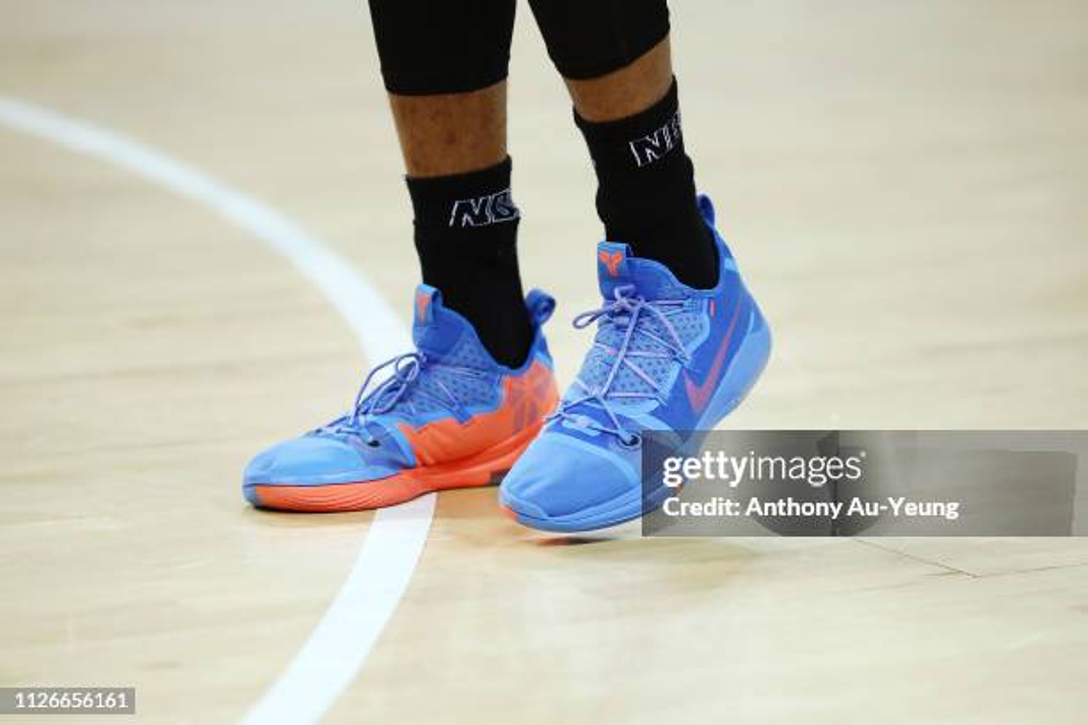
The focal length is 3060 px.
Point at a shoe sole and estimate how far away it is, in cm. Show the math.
Pixel: (399, 482)
Endpoints: (260, 507), (537, 432)
Apparent size = sqrt((537 - 260)^2 + (507 - 432)^2) = 287 px
True size ≈ 25.7 cm
Depth = focal length * true size / apparent size = 3060 * 25.7 / 287 = 274.0 cm
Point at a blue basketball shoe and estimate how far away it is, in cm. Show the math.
Pixel: (639, 388)
Endpoints: (539, 526), (731, 256)
Apparent size = sqrt((731 - 539)^2 + (526 - 256)^2) = 331 px
True size ≈ 28.6 cm
Depth = focal length * true size / apparent size = 3060 * 28.6 / 331 = 264.4 cm
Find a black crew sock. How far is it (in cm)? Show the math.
Pixel: (651, 191)
Endpoints: (621, 119), (694, 286)
Apparent size = sqrt((694 - 621)^2 + (286 - 119)^2) = 182 px
True size ≈ 15.7 cm
Depth = focal length * true size / apparent size = 3060 * 15.7 / 182 = 264.0 cm
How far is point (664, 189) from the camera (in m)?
2.63
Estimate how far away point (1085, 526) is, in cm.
257.2
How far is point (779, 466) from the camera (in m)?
2.54
